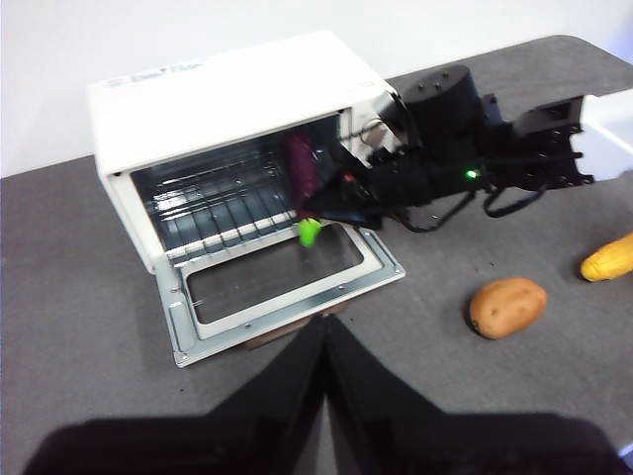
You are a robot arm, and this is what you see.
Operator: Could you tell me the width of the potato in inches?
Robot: About 2.4 inches across.
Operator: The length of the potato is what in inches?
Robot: I'd guess 3.6 inches.
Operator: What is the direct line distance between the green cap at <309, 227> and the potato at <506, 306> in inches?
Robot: Approximately 9.8 inches.
